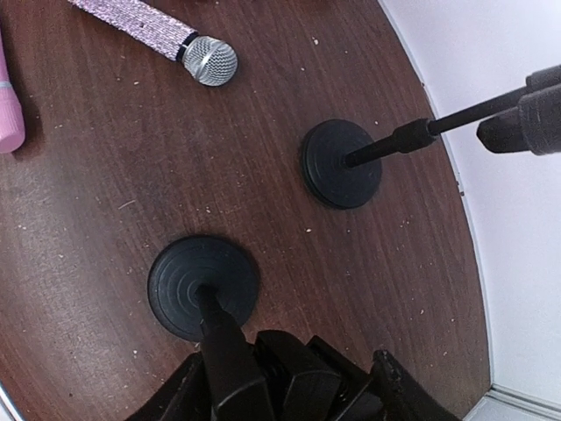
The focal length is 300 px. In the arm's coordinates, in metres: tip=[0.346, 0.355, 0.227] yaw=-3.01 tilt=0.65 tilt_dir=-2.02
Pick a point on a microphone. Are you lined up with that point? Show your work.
Microphone: pixel (209, 59)
Going straight down, the gripper lands at: (214, 293)
Gap right in the picture ~ -0.015 m
Gap up in the picture ~ 0.218 m
Picture right, in the arm's axes = (cos(yaw), sin(yaw)) = (cos(-3.01), sin(-3.01)) = (-0.991, -0.131)
Picture up, in the arm's axes = (-sin(yaw), cos(yaw)) = (0.131, -0.991)
Move = gap right * picture right + gap up * picture up = -0.015 * (-0.991, -0.131) + 0.218 * (0.131, -0.991) = (0.043, -0.214) m
Target = tip + move = (0.346, 0.355) + (0.043, -0.214) = (0.389, 0.141) m
Length of the move = sqrt(0.043**2 + (-0.214)**2) = 0.218 m
Lined up (within 0.02 m)? 0.218 >= 0.02, so no
